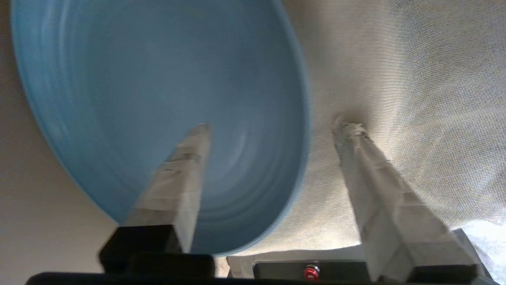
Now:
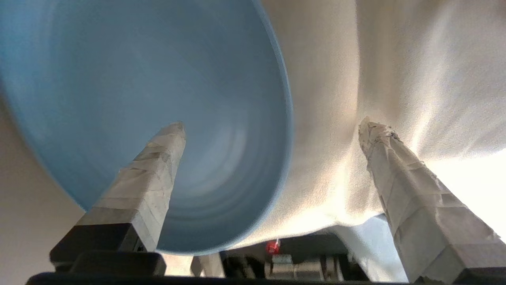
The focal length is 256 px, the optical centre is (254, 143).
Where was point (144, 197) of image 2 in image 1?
on the gripper
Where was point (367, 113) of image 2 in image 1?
moved
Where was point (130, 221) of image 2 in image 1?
on the gripper
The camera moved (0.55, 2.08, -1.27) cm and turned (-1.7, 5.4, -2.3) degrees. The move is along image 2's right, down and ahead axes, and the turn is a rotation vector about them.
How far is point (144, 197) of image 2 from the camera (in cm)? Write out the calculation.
Match in image 1: it moves with the camera, so can't triangulate
Depth by eye ≈ 8.3 cm
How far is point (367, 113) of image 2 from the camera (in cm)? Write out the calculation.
Match in image 1: it moved, so can't triangulate
Depth by eye ≈ 11.9 cm
